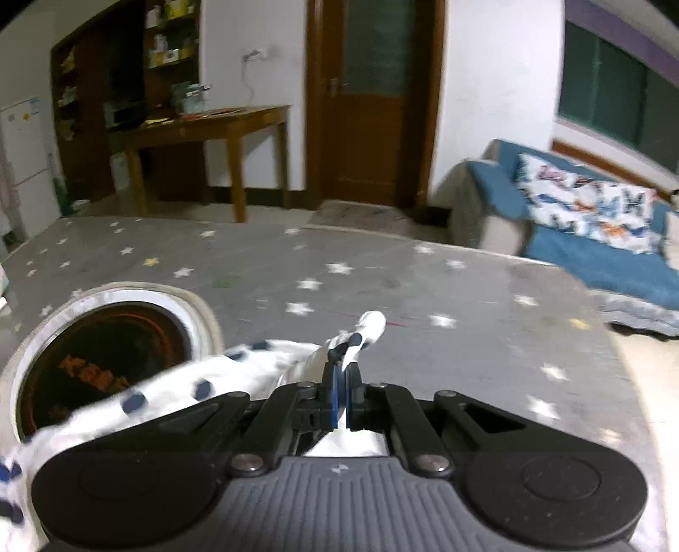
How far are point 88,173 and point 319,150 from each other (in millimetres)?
2720

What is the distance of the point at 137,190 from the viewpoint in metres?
1.51

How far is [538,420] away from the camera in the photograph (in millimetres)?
218

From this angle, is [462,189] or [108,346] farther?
[462,189]

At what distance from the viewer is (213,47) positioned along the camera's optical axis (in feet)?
5.29

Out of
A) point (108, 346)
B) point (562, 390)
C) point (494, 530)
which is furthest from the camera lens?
point (108, 346)

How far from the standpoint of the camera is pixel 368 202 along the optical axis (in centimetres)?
235.0

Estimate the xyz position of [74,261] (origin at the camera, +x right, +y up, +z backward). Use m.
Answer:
(-0.467, 0.057, -0.407)

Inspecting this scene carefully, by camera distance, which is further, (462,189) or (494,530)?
(462,189)

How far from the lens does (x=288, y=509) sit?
42 millimetres

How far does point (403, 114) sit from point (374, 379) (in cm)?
216.3

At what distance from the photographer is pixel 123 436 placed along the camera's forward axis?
0.06 metres

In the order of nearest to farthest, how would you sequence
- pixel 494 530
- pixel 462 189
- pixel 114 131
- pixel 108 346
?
pixel 494 530
pixel 108 346
pixel 462 189
pixel 114 131

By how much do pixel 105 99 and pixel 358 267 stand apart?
3815 millimetres

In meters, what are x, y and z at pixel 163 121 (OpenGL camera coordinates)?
(-1.027, 1.007, -1.423)

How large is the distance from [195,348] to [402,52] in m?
2.26

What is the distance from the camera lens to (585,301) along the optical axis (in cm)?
35.8

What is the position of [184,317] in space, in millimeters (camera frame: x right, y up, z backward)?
(-171, -26, -317)

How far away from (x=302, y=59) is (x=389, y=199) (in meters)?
1.23

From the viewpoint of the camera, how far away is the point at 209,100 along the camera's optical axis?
1875 millimetres

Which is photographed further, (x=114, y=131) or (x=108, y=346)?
(x=114, y=131)

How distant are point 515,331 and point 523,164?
1.71 m

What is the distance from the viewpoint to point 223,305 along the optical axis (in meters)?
0.33
